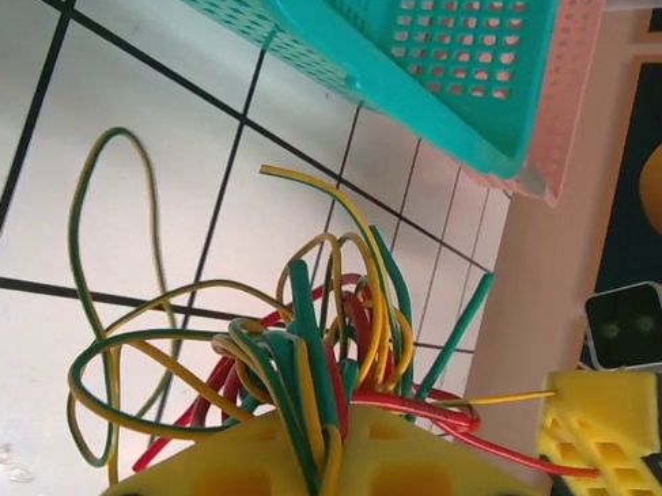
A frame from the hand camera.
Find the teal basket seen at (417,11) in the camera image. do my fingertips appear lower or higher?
In the camera image, the fingertips appear lower than the teal basket seen at (417,11).
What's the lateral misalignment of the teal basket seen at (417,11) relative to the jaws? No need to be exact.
Roughly 7cm right.
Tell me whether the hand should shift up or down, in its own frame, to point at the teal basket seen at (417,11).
The gripper should go up.
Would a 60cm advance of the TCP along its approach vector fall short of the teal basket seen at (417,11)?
No
